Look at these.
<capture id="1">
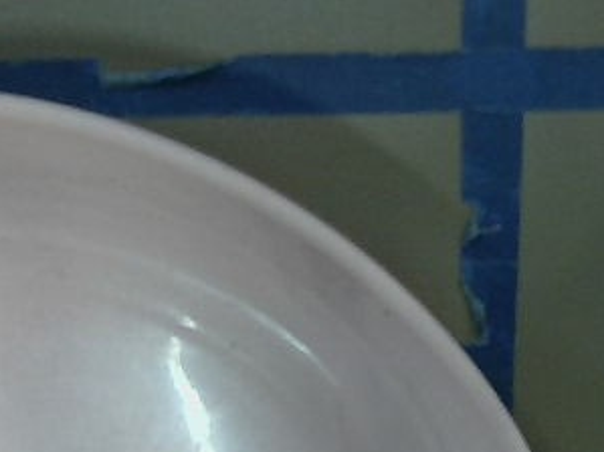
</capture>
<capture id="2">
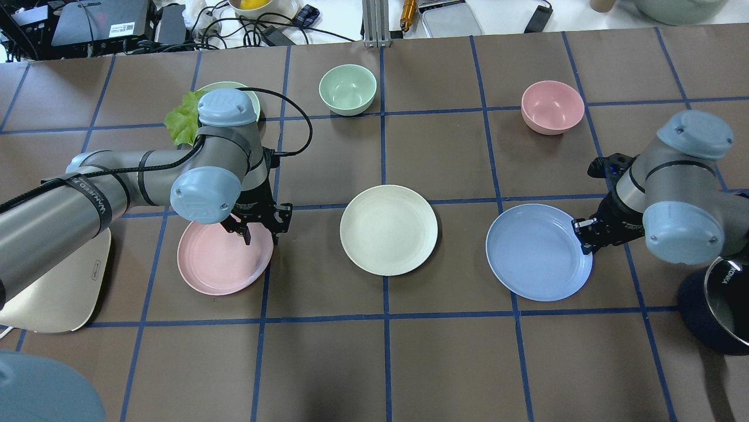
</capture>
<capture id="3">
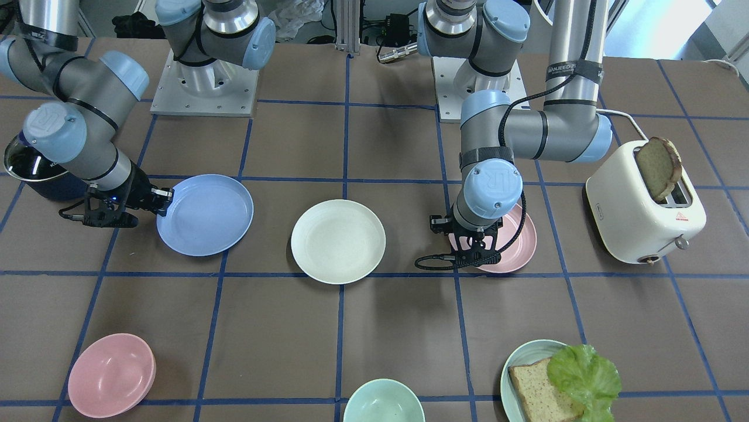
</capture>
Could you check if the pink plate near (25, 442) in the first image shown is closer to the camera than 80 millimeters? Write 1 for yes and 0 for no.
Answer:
0
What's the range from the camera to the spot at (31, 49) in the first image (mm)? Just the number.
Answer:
161
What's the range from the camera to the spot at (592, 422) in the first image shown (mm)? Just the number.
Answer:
165
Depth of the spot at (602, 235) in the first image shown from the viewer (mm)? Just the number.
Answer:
155
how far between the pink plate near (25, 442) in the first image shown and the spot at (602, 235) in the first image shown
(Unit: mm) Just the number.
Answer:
114
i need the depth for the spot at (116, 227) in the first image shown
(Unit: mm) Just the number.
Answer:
159
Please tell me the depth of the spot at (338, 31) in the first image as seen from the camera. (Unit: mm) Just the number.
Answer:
152
